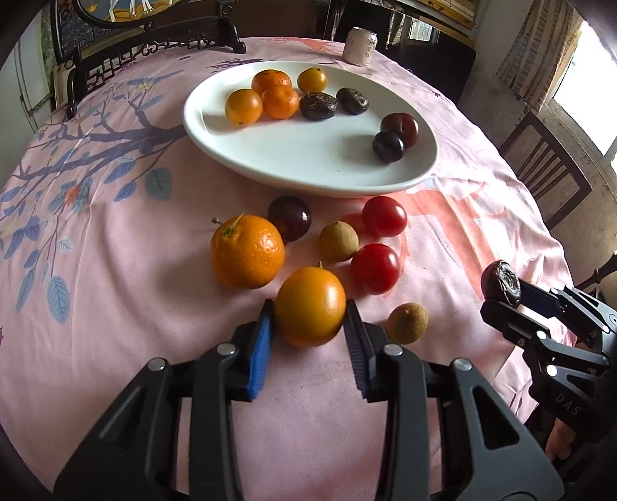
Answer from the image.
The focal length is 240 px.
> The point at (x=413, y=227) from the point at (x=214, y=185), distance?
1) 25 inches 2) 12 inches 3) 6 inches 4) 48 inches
3) 6 inches
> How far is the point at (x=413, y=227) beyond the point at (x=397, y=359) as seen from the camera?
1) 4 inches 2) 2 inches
1) 4 inches
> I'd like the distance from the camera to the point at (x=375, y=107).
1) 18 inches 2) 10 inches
2) 10 inches
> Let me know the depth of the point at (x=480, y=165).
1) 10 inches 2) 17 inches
1) 10 inches
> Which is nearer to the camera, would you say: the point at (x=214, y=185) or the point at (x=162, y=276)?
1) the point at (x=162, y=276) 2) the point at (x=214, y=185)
1) the point at (x=162, y=276)
